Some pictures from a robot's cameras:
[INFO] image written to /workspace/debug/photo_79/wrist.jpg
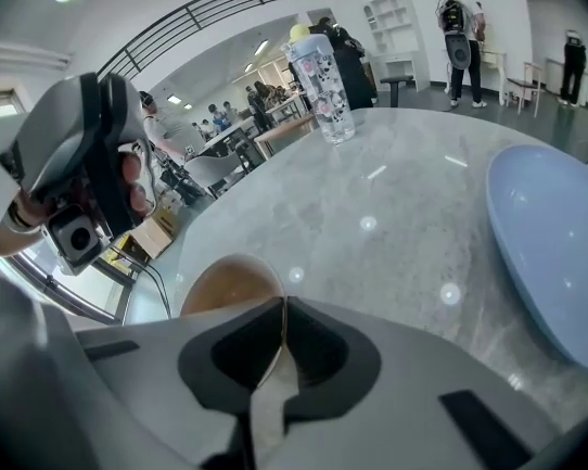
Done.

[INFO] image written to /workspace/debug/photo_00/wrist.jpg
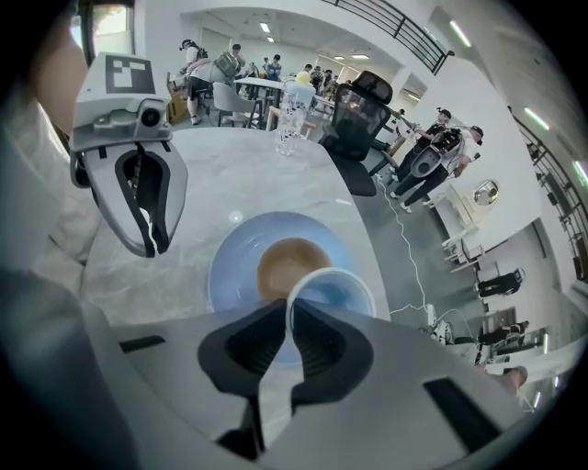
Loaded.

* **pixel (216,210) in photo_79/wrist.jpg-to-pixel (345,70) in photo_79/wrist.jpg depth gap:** 0.39 metres
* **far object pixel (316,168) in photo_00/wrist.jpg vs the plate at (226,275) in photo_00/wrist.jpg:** pixel (316,168) in photo_00/wrist.jpg
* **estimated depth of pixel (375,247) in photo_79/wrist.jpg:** 0.16 metres
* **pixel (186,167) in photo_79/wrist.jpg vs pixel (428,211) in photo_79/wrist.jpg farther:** pixel (186,167) in photo_79/wrist.jpg
